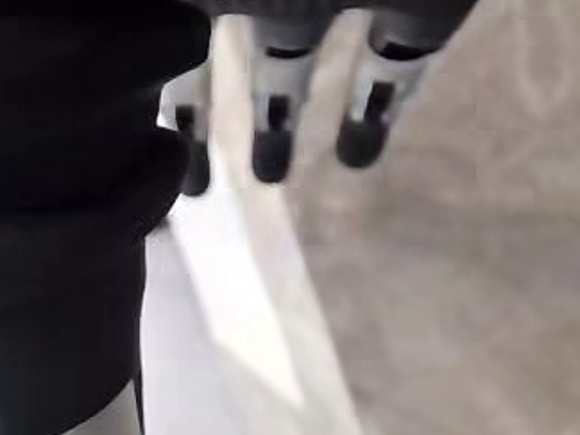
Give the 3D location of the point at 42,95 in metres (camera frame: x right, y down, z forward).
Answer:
(-0.021, -0.010, 0.045)

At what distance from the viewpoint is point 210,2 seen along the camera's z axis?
78 mm

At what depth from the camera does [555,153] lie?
247 mm

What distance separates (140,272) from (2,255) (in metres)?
0.02

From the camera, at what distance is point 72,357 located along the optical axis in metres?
0.06

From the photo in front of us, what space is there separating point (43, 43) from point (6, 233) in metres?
0.02

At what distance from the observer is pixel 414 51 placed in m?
0.12

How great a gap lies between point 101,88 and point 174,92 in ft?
0.27

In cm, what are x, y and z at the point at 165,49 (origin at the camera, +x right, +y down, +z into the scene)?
(-1.3, -1.7, 5.4)

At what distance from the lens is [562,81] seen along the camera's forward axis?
0.816ft

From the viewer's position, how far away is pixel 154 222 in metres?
0.06

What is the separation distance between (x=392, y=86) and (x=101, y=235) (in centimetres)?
10.3

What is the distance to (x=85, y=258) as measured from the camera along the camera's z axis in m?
0.05

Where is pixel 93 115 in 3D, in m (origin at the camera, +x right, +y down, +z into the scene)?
(-0.019, -0.010, 0.050)

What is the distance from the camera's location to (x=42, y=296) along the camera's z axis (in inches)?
2.07

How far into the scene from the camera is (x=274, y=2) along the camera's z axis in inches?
3.21
